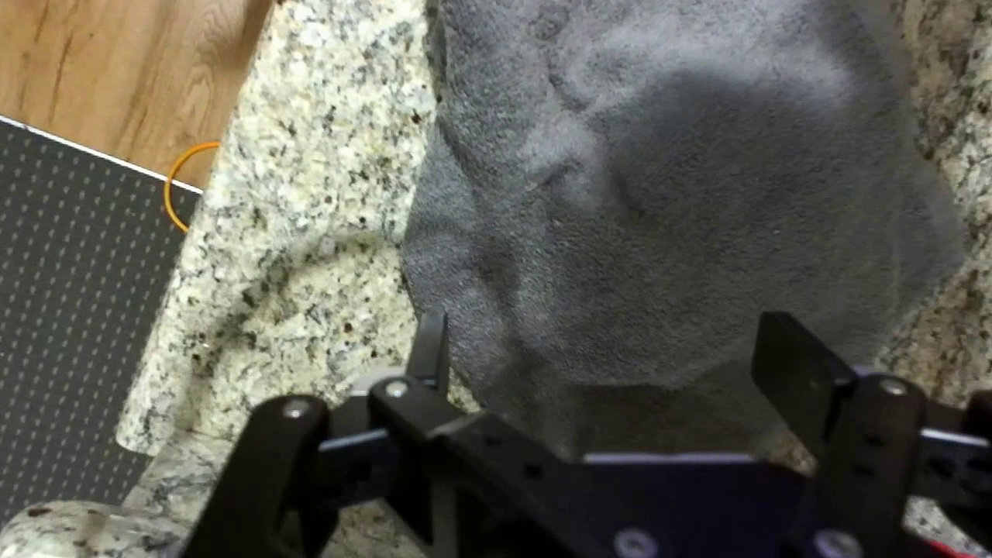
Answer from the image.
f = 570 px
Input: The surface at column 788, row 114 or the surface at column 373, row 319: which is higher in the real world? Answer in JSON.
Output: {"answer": "surface at column 788, row 114"}
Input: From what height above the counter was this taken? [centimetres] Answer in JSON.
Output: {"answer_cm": 31.4}
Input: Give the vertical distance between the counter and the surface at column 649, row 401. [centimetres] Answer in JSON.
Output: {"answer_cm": 1.9}
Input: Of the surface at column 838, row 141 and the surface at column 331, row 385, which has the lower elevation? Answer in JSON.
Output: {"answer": "surface at column 331, row 385"}
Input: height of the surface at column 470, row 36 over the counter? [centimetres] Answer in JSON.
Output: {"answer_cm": 2.1}
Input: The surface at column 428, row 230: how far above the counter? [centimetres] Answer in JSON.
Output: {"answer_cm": 1.9}
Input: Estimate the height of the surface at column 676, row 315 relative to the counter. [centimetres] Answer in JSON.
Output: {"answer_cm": 3.0}
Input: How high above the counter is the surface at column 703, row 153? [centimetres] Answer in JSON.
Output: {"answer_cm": 3.4}
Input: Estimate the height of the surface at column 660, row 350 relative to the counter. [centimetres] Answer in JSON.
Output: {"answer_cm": 2.6}
